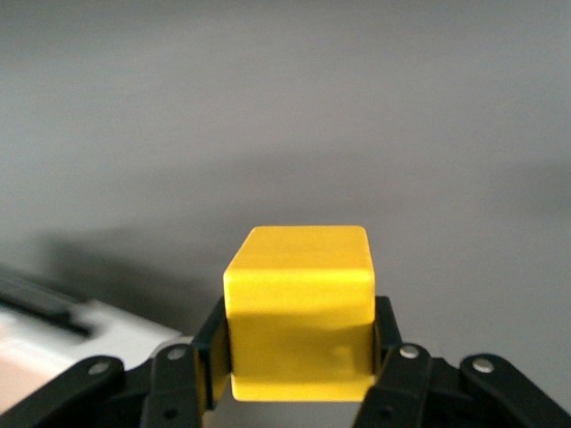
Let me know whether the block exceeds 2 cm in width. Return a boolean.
True
